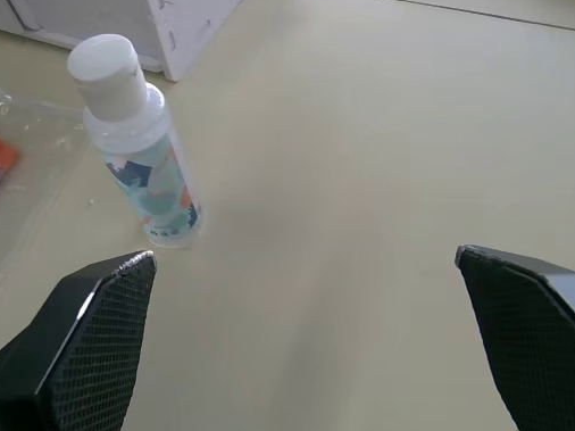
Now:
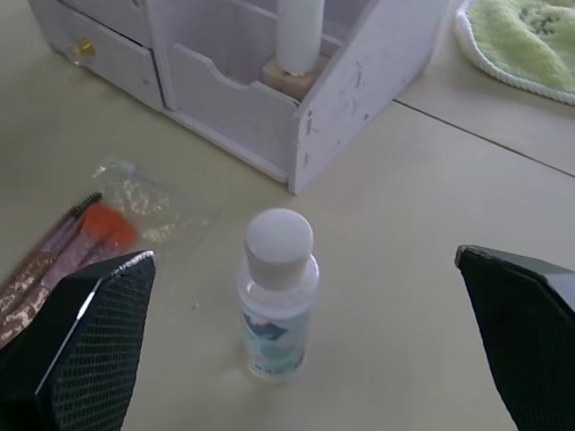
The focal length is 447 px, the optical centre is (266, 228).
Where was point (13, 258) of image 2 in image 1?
out of view
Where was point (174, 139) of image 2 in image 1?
[44, 59]
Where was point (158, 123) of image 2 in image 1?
[25, 48]
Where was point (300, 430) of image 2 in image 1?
[207, 282]
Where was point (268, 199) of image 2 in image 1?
hidden
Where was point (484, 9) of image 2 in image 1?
out of view
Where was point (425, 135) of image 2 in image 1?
[296, 3]
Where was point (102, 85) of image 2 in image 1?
out of view
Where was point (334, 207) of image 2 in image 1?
[215, 85]
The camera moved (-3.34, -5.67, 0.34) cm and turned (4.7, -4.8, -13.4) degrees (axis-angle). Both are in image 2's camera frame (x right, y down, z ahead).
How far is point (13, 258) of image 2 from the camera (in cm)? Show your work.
Match in image 1: out of view, so can't triangulate
Estimated depth ≈ 26.3 cm
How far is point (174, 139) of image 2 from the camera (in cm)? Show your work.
Match in image 1: (44, 59)
Lens distortion: small
With the camera's turn undone = (44, 59) rotated by (-4.7, 4.8, 13.4) degrees = (132, 65)
Disparity in y = 65 - 139 = -74 px
Pixels from centre = 65 - 228 = -163 px
Depth = (focal length * move down - pixels from centre * move ahead) / disparity = (447 * (-5.67) - (-163) * 0.34) / (-74) = (-2534.49 - (-55.42)) / (-74) = -2479.07 / (-74) = 33.5 cm
